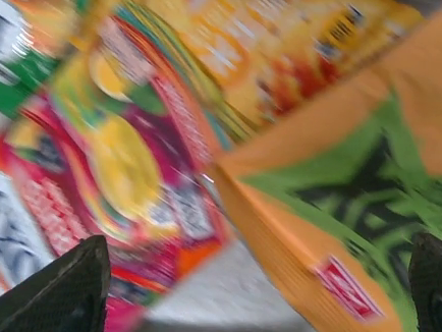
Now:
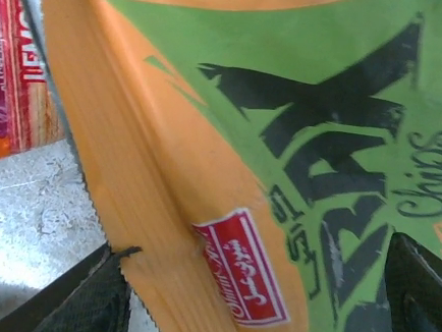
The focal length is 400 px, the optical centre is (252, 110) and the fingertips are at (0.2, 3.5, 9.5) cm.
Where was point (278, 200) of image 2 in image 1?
[351, 246]
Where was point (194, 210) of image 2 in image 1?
[309, 265]
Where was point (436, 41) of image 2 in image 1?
[399, 139]
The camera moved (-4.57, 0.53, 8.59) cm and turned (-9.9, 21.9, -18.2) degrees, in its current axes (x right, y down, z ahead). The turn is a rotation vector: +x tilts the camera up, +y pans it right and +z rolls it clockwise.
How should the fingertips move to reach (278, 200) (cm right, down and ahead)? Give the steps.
Same point in image 1: (351, 246)
Lens distortion: small
Corrected for the turn = (351, 246) rotated by (9.9, -21.9, 18.2) degrees = (162, 172)
Parallax in x = 162 − 278 = -116 px
Pixels from centre = 162 − 252 = -90 px
Depth = (focal length × move right − pixels from centre × move ahead) / parallax = (400 × (-4.57) − (-90) × 8.59) / (-116) = (-1828 − (-773.1)) / (-116) = -1054.9 / (-116) = 9.1 cm
Right of the camera = (x − centre x) × depth / focal length = (278 − 252) × 9.1 / 400 = 0.6 cm
Down from the camera = (y − centre y) × depth / focal length = (200 − 110) × 9.1 / 400 = 2.0 cm
From the fingertips = (right, down, depth) − fingertips = (0.6, 2.0, 9.1) − (0.2, 3.5, 9.5) = (0.4, -1.5, -0.4) cm
Between the fingers? maybe
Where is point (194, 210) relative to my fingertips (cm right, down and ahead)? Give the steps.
Same point in image 1: (309, 265)
Lens distortion: small
Corrected for the turn = (309, 265) rotated by (9.9, -21.9, 18.2) degrees = (116, 180)
Parallax in x = 116 − 194 = -78 px
Pixels from centre = 116 − 252 = -136 px
Depth = (focal length × move right − pixels from centre × move ahead) / parallax = (400 × (-4.57) − (-136) × 8.59) / (-78) = (-1828 − (-1168.24)) / (-78) = -659.76 / (-78) = 8.5 cm
Right of the camera = (x − centre x) × depth / focal length = (194 − 252) × 8.5 / 400 = -1.2 cm
Down from the camera = (y − centre y) × depth / focal length = (210 − 110) × 8.5 / 400 = 2.1 cm
From the fingertips = (right, down, depth) − fingertips = (-1.2, 2.1, 8.5) − (0.2, 3.5, 9.5) = (-1.4, -1.4, -1.0) cm
Between the fingers? maybe
